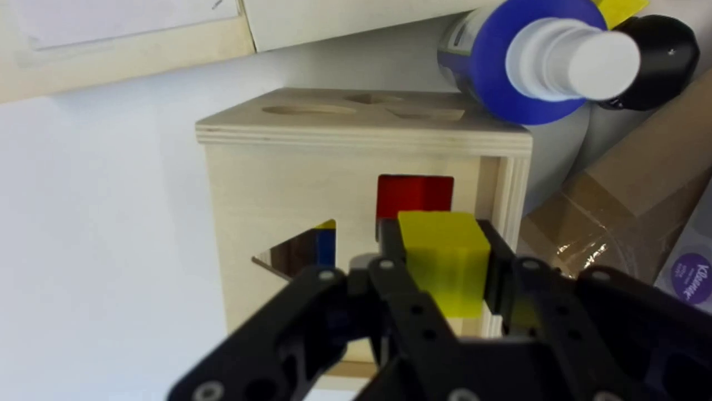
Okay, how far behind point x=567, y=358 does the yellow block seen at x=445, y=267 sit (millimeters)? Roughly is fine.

59 mm

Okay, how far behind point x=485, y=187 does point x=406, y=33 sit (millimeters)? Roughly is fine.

100 mm

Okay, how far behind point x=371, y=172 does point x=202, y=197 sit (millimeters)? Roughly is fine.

153 mm

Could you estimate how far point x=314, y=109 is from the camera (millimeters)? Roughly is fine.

215 mm

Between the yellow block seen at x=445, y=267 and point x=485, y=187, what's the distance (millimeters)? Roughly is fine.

60 mm

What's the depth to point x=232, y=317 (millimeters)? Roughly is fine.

218 mm

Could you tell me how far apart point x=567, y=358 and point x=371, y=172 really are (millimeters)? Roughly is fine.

118 mm

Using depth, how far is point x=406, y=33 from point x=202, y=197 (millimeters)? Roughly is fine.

205 mm

